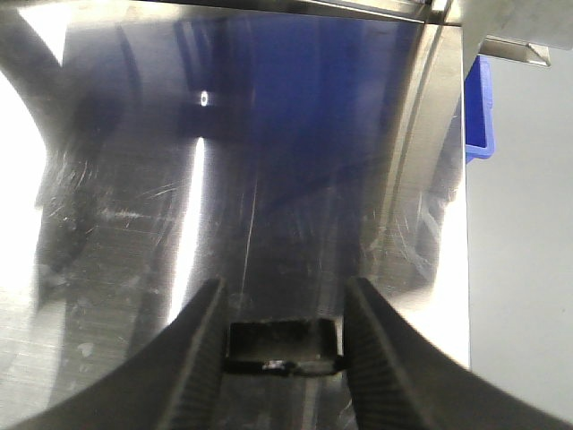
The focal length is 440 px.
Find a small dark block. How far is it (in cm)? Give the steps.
Location: (282, 345)
Endpoints: (282, 320), (285, 376)
Size in the image = √((285 - 282)² + (376 - 320)²) = 56 px
Actual size ≈ 1.2 cm
Distance from the camera = focal length × actual size / size in the image = 440 × 1.2 / 56 = 9.4 cm
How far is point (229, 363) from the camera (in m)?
0.105
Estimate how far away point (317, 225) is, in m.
0.365
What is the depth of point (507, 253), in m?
1.074
